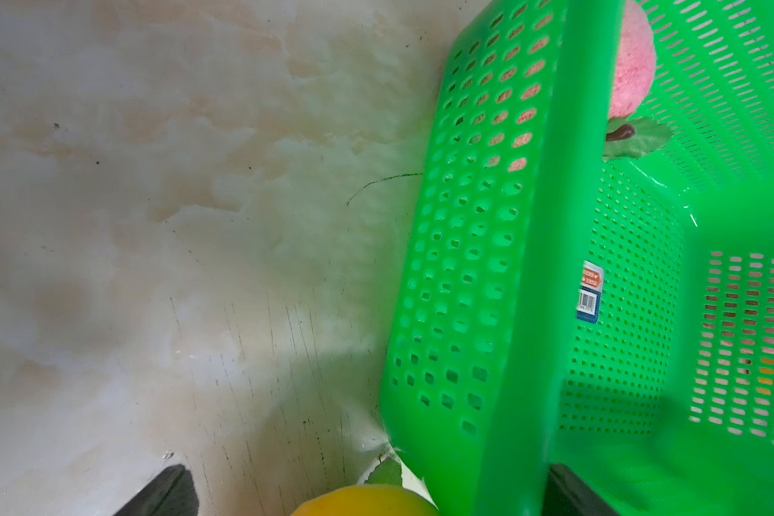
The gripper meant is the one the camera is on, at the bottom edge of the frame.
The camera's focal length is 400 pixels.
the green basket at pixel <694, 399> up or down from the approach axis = down
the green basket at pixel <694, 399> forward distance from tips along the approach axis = 182 mm
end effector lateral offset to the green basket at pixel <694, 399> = right by 275 mm
